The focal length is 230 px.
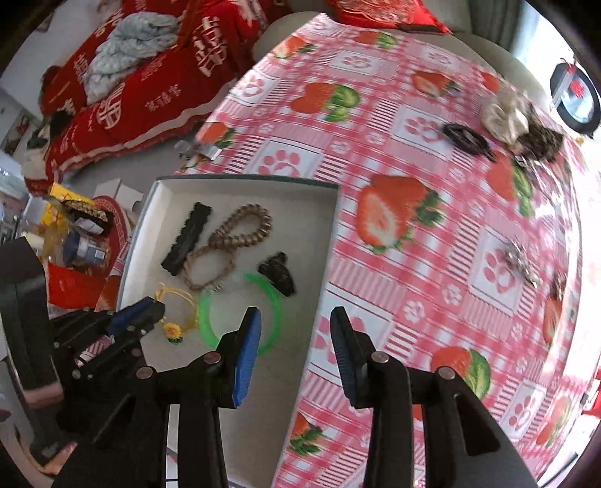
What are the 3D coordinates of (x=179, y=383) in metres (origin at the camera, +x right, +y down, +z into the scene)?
(-0.041, 0.045, 0.066)

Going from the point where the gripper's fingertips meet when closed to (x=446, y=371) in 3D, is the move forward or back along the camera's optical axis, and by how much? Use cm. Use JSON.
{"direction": "back", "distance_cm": 6.4}

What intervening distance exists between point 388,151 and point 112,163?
1.763 m

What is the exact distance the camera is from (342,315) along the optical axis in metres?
0.109

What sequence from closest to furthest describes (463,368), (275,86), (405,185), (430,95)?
(463,368), (405,185), (430,95), (275,86)

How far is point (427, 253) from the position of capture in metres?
0.179

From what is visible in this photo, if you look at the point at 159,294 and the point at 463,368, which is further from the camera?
the point at 159,294

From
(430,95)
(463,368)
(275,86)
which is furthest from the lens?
(275,86)

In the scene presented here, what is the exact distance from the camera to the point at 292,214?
0.208 metres

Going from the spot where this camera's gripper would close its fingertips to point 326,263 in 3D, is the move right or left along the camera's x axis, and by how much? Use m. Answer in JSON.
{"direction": "right", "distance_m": 0.022}

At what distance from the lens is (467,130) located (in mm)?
186

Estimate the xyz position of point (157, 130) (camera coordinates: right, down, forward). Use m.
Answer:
(-0.693, -0.643, 0.897)

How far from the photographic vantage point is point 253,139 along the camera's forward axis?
0.249 metres

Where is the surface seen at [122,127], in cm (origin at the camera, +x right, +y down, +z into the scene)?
(-91.2, -68.7, 82.5)

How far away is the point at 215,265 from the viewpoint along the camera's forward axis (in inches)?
8.32

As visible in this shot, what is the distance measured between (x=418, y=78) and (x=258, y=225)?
0.322m

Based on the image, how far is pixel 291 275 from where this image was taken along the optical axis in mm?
195

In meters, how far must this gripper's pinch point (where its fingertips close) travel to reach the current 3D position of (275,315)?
0.063

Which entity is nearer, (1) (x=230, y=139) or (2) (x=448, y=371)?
(2) (x=448, y=371)

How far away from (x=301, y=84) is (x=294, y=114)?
0.071 meters

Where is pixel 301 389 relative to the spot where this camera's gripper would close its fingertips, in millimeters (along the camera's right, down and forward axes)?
(4, 56, 13)

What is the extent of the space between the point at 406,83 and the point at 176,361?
0.450m

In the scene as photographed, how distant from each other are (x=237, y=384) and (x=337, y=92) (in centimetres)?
32.0

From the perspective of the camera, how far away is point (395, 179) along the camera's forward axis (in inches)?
7.88

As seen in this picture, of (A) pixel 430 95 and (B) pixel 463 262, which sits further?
(A) pixel 430 95

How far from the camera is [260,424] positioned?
6.61 inches

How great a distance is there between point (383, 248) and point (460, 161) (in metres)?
0.144
